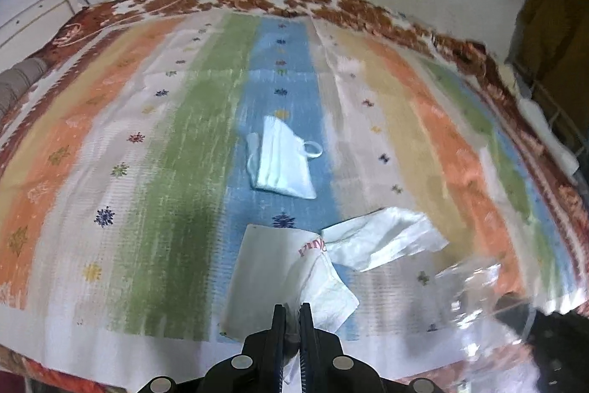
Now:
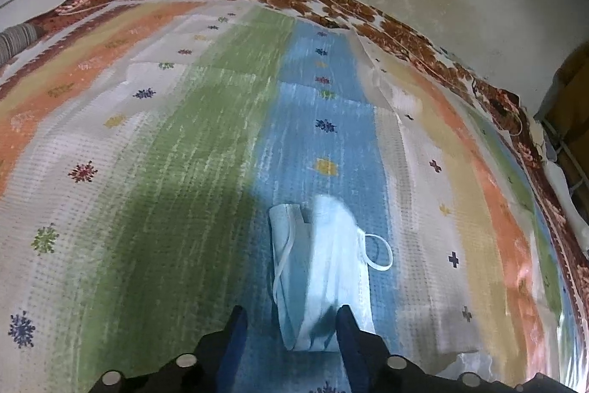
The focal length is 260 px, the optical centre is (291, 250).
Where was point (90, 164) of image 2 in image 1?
[139, 133]
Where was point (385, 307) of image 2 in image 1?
[323, 179]
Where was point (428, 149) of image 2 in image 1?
[364, 93]
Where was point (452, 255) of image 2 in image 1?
[383, 155]
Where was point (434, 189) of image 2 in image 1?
[366, 117]
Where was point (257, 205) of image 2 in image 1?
[239, 136]
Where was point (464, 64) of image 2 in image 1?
[424, 22]
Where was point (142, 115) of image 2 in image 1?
[165, 104]
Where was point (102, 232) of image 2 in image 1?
[155, 161]
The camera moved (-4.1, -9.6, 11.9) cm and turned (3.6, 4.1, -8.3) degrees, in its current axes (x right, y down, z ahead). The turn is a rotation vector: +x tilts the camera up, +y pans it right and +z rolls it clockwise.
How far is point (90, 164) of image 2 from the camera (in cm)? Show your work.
Match in image 1: (139, 133)
Lens distortion: too large to triangulate
Depth by eye: about 14.2 cm
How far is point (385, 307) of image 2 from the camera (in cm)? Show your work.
Match in image 1: (323, 179)
Lens distortion: too large to triangulate
Depth by eye: about 16.8 cm
